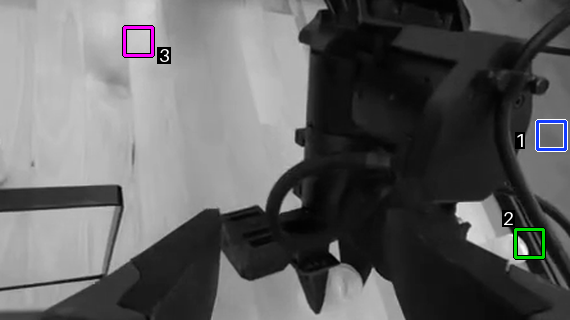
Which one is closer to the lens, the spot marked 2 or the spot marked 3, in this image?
spot marked 3
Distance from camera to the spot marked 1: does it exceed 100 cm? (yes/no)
Yes.
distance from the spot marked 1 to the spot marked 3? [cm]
269.9
